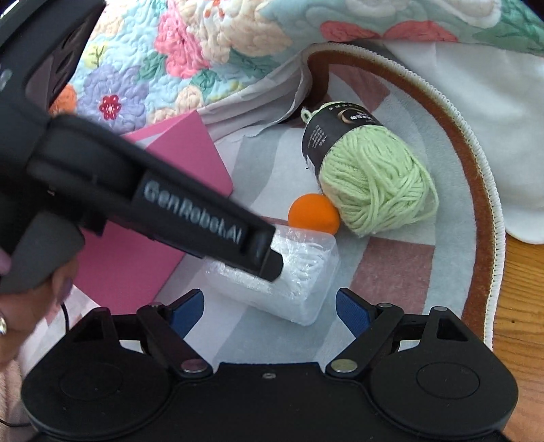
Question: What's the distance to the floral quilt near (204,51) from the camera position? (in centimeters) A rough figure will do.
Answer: Somewhere near 21 centimeters.

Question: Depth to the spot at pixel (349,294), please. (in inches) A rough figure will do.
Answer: Roughly 4 inches from the viewpoint.

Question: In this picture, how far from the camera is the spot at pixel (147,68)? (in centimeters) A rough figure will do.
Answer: Around 29 centimeters.

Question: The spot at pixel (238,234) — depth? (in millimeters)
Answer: Estimated at 87 millimeters.

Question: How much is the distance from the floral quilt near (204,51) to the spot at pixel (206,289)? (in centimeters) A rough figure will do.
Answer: It's about 24 centimeters.

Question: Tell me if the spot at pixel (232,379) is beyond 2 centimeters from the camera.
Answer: yes

